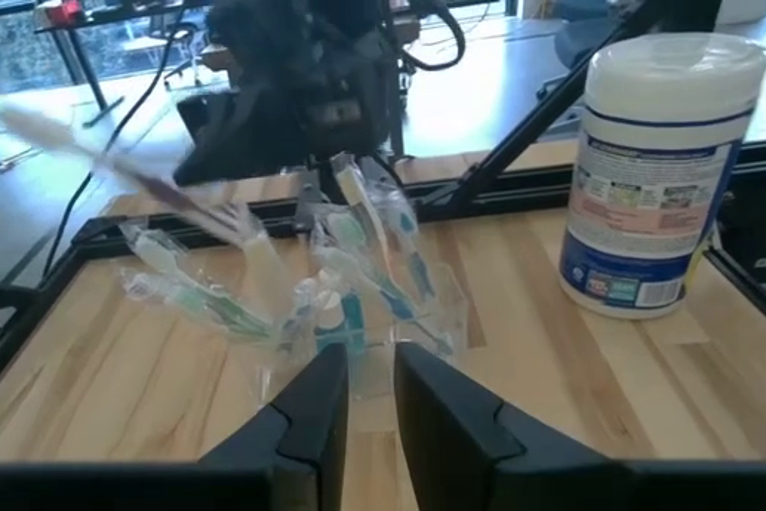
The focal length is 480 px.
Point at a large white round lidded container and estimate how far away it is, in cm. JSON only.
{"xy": [654, 163], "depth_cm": 33.4}
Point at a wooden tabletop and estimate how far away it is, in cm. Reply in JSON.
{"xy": [625, 415], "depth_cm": 35.0}
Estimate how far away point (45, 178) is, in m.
3.291
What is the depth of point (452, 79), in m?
3.504
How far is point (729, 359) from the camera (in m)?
0.374
